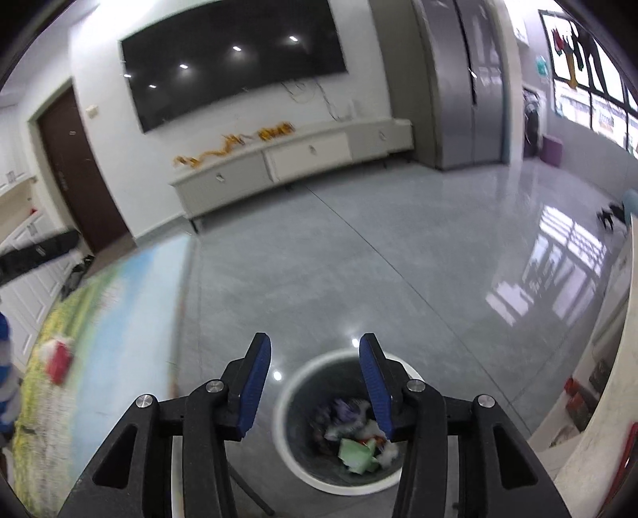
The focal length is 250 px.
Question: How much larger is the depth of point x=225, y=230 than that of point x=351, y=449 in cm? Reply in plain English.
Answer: By about 108.0 centimeters.

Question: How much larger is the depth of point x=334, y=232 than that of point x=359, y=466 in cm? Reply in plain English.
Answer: By about 85.2 centimeters.

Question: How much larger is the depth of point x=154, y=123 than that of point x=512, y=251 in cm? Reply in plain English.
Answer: By about 29.1 centimeters.

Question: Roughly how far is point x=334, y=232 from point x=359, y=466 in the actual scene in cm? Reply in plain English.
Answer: It's about 103.9 centimeters.

